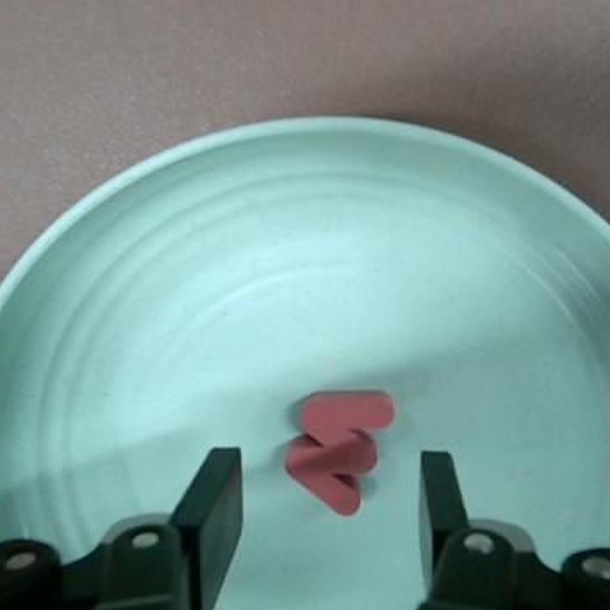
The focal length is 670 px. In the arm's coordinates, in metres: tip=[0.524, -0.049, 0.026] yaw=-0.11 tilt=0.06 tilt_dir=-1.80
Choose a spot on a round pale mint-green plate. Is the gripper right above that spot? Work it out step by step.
Round pale mint-green plate: pixel (126, 333)
Spot straight below the gripper: (334, 466)
Gap right in the picture ≈ -0.058 m
Gap up in the picture ≈ 0.038 m
Picture right, in the arm's axes = (cos(yaw), sin(yaw)) = (cos(-0.11), sin(-0.11)) = (0.994, -0.110)
Picture up, in the arm's axes = (-sin(yaw), cos(yaw)) = (0.110, 0.994)
Move = gap right · picture right + gap up · picture up = -0.058 · (0.994, -0.110) + 0.038 · (0.110, 0.994) = (-0.053, 0.044) m
New position = tip + move = (0.524, -0.049) + (-0.053, 0.044) = (0.471, -0.005) m
Distance to move = √((-0.053)² + 0.044²) = 0.069 m
Lined up (within 0.02 m)? 0.069 ≥ 0.02, so no
